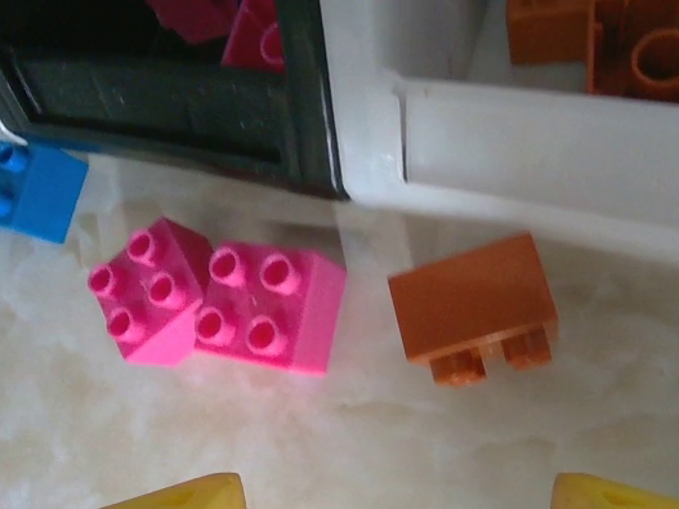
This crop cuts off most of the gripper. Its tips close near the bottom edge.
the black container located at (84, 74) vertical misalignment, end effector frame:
up by 7cm
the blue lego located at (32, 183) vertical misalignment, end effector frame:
up by 4cm
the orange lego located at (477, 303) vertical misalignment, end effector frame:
up by 3cm
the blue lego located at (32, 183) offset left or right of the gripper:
left by 12cm
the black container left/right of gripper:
left
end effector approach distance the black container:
8cm
